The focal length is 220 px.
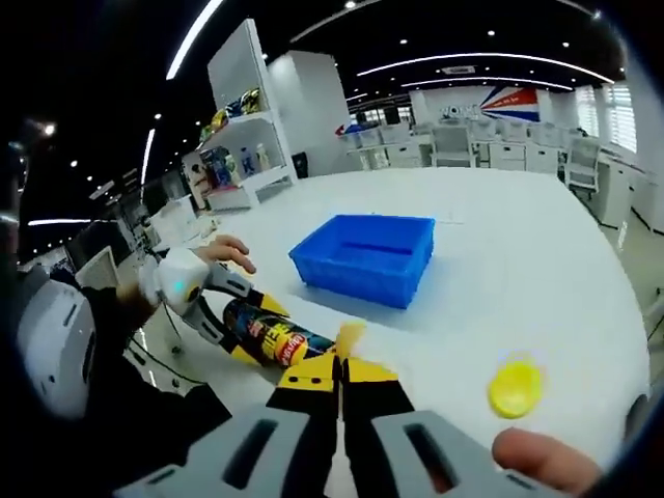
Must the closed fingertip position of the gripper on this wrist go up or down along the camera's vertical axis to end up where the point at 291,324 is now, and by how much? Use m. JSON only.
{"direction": "down", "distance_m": 0.041}

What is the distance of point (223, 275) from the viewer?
26.6 centimetres

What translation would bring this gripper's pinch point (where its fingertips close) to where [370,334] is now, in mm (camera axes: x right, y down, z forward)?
(28, 66, 167)

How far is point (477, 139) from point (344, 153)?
1737 millimetres

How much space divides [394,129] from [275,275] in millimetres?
2542

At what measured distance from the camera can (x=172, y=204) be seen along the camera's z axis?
0.893m

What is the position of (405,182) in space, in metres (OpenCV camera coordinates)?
(0.265, -0.290, 0.882)

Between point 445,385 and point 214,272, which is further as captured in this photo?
point 214,272

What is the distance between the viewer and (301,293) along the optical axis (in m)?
0.414

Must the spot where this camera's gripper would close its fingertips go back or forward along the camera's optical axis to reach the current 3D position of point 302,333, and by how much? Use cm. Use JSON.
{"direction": "forward", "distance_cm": 11.5}

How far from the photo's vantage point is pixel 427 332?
27.0cm

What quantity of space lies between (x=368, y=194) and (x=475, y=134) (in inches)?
71.86

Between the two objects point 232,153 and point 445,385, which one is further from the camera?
point 232,153

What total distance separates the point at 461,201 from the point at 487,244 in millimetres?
250

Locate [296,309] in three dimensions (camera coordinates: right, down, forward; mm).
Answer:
(-84, 107, 375)

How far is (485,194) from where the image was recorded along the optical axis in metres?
0.601

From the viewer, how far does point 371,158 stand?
269.1 cm

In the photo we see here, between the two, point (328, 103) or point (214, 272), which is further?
point (328, 103)

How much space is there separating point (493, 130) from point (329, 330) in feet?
7.913

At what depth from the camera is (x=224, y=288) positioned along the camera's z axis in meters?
0.266

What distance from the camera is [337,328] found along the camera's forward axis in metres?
0.319

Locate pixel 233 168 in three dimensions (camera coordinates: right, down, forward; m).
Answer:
(-0.641, -0.476, 1.108)

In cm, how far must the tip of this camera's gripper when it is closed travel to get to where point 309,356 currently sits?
11.1

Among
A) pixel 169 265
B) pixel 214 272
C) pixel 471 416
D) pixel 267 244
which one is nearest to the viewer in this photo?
pixel 471 416

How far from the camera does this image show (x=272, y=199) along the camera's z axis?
1204mm

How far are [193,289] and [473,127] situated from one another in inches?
97.53

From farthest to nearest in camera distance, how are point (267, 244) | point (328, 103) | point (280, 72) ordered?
point (328, 103) > point (280, 72) > point (267, 244)
